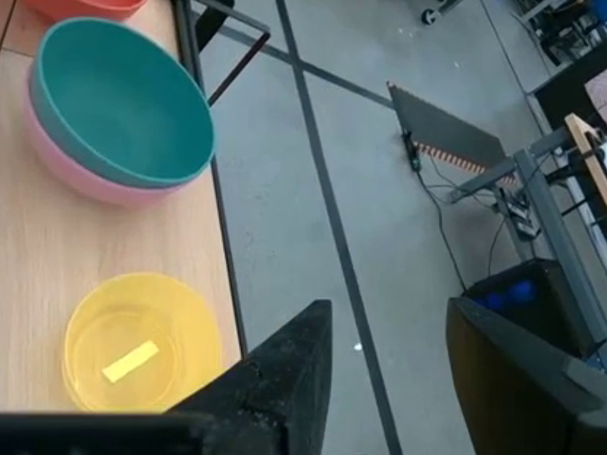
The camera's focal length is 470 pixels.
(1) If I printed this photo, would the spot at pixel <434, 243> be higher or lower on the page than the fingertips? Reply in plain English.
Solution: The spot at pixel <434, 243> is higher in the photo.
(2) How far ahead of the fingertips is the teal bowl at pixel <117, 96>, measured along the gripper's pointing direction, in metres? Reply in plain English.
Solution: The gripper's remaining advance to be level with the teal bowl at pixel <117, 96> is 0.356 metres.
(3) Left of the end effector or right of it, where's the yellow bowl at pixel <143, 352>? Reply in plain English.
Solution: Horizontally, the yellow bowl at pixel <143, 352> is offset from the gripper to the left.
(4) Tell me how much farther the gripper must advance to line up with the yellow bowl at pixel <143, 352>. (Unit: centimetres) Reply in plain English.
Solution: The along-axis distance from the fingertips to the yellow bowl at pixel <143, 352> works out to 23.1 centimetres.
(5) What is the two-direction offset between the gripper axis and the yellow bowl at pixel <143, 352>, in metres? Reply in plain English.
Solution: Aligning the claw with the yellow bowl at pixel <143, 352> in the gripper's own frame takes 0.174 metres left and 0.168 metres down.
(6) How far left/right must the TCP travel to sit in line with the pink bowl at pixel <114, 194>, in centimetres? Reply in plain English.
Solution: The side-to-side move that centers the gripper on the pink bowl at pixel <114, 194> is 19.3 centimetres left.
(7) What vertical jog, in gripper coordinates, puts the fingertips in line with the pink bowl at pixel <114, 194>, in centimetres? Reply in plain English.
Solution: The gripper's vertical error to the pink bowl at pixel <114, 194>, expressed in its own frame, is 4.4 centimetres down.
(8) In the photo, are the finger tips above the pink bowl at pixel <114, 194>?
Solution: Nope.
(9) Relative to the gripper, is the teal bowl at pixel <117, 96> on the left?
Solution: Yep.
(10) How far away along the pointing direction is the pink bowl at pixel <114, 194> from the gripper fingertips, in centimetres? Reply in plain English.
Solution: The pink bowl at pixel <114, 194> lies ahead of the gripper tips, along the gripper axis, by 26.5 centimetres.
